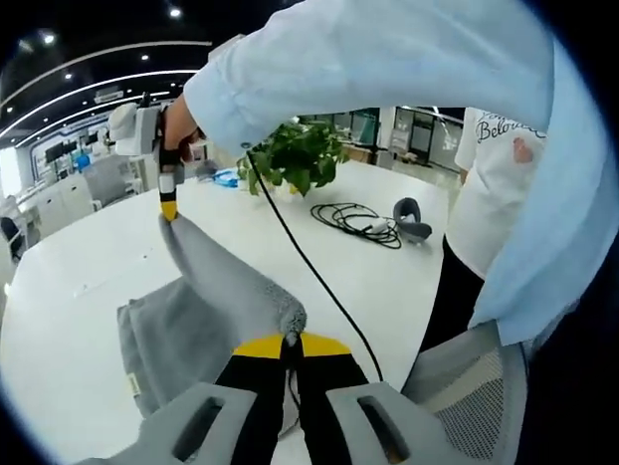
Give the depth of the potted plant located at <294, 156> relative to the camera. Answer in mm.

~653 millimeters

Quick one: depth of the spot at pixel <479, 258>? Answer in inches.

~16.0 inches

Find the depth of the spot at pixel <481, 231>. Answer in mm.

~398 millimeters

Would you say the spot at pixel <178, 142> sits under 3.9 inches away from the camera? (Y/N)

N

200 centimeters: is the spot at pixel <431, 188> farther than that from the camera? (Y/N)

N

